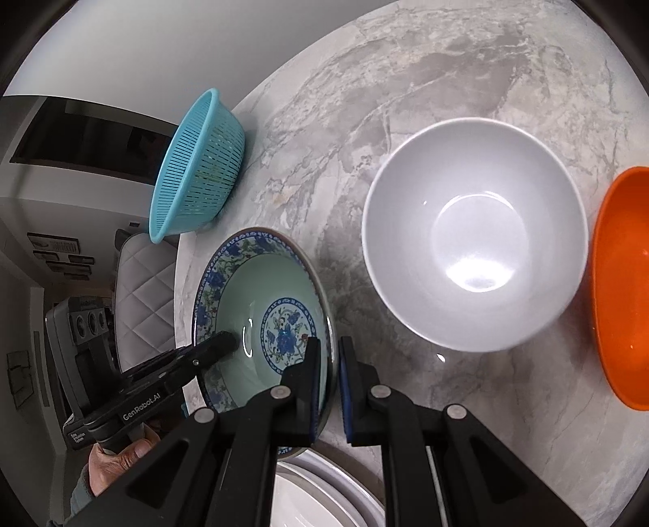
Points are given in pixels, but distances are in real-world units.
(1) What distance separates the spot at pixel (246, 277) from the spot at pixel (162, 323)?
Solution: 631 mm
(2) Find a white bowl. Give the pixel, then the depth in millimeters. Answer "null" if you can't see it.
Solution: (475, 235), 131 mm
